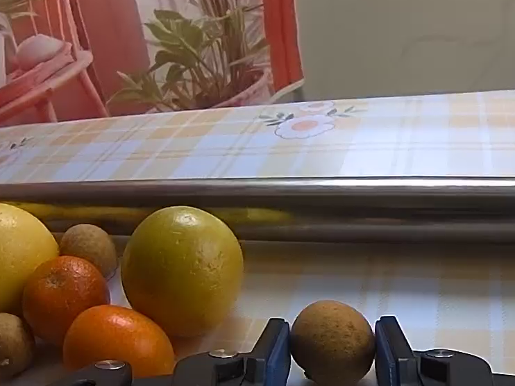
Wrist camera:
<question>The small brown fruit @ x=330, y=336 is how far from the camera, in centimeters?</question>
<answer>Looks like 13.2 centimeters.</answer>
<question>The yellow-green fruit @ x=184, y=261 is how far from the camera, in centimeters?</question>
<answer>Looks like 17.1 centimeters.</answer>
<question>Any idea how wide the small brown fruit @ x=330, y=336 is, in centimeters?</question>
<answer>It measures about 2.4 centimeters.</answer>
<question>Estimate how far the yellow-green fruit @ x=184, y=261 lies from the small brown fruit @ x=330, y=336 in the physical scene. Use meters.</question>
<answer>Looks like 0.065 meters.</answer>
